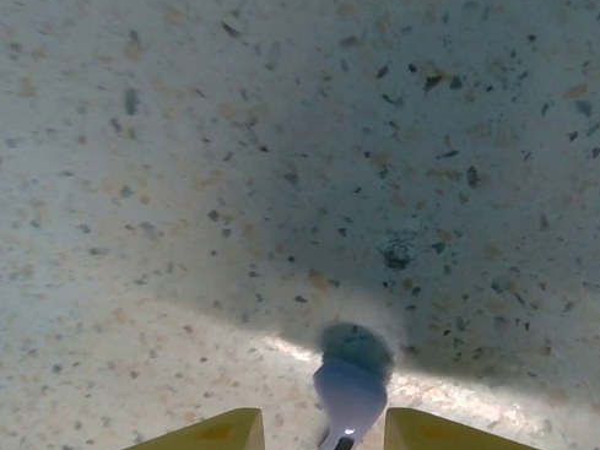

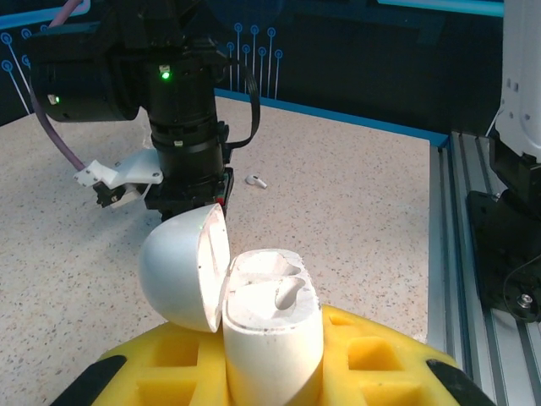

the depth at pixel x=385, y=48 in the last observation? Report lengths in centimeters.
59.5
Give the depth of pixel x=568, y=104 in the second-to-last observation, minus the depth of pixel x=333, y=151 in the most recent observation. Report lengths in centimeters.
-46.7
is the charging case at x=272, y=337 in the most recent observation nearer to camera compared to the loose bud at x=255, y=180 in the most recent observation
Yep.
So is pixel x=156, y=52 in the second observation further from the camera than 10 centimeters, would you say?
Yep.
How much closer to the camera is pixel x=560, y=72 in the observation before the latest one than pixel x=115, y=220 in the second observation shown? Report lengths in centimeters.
31.6
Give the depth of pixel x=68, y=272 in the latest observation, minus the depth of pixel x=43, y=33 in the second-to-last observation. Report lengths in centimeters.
22.8
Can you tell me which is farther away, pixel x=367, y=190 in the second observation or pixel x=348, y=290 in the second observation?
pixel x=367, y=190 in the second observation
